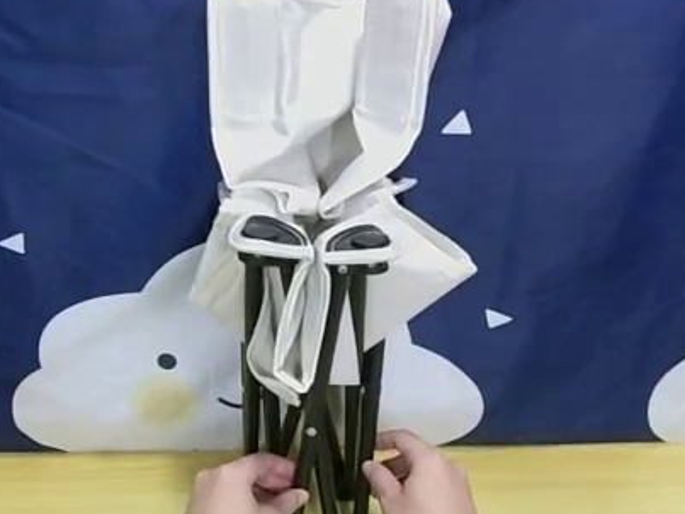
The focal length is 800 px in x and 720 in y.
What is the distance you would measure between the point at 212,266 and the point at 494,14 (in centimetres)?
30.3

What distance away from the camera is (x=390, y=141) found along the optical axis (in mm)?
572

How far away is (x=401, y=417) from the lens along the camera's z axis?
80.7cm

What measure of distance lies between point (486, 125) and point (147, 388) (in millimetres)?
408

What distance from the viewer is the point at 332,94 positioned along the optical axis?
0.579 meters

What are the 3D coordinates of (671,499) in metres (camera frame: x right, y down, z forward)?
(0.314, 0.259, 0.778)

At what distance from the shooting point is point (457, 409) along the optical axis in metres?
0.811

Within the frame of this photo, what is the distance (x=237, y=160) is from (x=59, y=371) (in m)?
0.322

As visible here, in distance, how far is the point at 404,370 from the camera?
0.780m

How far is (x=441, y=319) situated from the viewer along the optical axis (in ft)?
2.471

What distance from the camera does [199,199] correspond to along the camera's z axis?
2.205 feet

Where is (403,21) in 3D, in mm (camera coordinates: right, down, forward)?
(38, -167, 535)

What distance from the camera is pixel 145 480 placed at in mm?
780

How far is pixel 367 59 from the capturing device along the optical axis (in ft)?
1.842

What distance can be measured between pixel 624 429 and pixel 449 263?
0.397m

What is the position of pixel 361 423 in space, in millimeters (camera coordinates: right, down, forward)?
(15, 158, 672)
